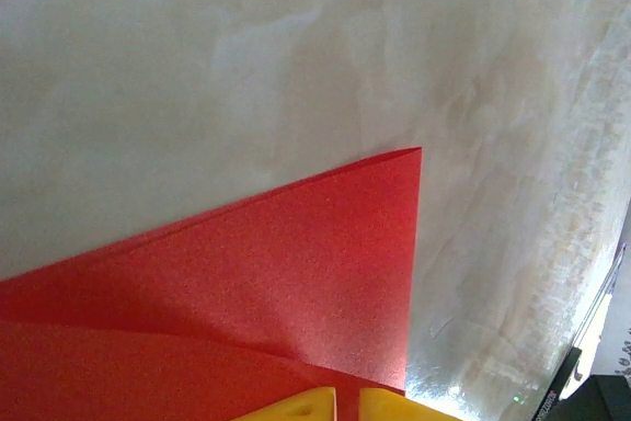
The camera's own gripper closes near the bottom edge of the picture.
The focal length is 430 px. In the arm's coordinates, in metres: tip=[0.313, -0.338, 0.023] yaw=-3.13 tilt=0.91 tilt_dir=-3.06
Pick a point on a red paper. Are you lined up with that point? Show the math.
Red paper: pixel (274, 271)
Where the gripper would land if lowered vertically: (325, 396)
Offset right in the picture ≈ -0.014 m
Offset up in the picture ≈ 0.037 m
Picture right, in the arm's axes = (cos(yaw), sin(yaw)) = (cos(-3.13), sin(-3.13)) = (-1.000, -0.012)
Picture up, in the arm's axes = (-sin(yaw), cos(yaw)) = (0.012, -1.000)
Move = offset right · picture right + offset up · picture up = -0.014 · (-1.000, -0.012) + 0.037 · (0.012, -1.000) = (0.014, -0.037) m
Goal = tip + move = (0.313, -0.338) + (0.014, -0.037) = (0.327, -0.375) m
Length of the move = √(0.014² + (-0.037)²) = 0.040 m
Lined up (within 0.02 m)? 0.040 ≥ 0.02, so no
